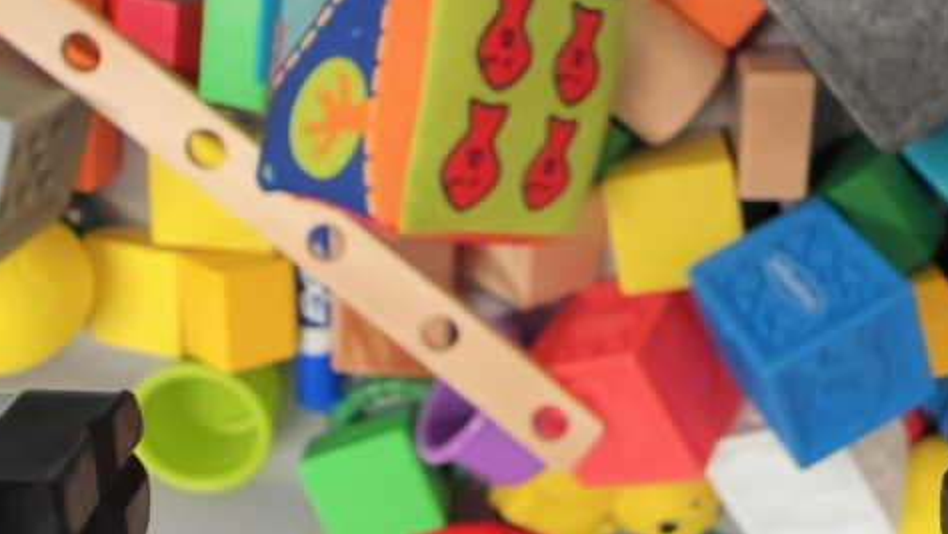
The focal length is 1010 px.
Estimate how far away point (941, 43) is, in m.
0.303
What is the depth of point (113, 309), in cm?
39.1
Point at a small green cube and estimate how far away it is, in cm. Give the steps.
Position in the image: (379, 499)
Edge pixels: (313, 504), (427, 466)
Apparent size = √((427 - 313)² + (504 - 466)²) = 120 px
Physical size ≈ 4.8 cm
Depth = focal length · physical size / apparent size = 1010 · 4.8 / 120 = 40.4 cm
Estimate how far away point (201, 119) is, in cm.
34.0
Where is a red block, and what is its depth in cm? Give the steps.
Position in the image: (637, 359)
Edge pixels: (604, 284), (674, 480)
Apparent size = √((674 - 604)² + (480 - 284)²) = 208 px
Physical size ≈ 7.6 cm
Depth = focal length · physical size / apparent size = 1010 · 7.6 / 208 = 36.9 cm
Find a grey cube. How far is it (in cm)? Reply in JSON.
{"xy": [9, 125], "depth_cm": 30.4}
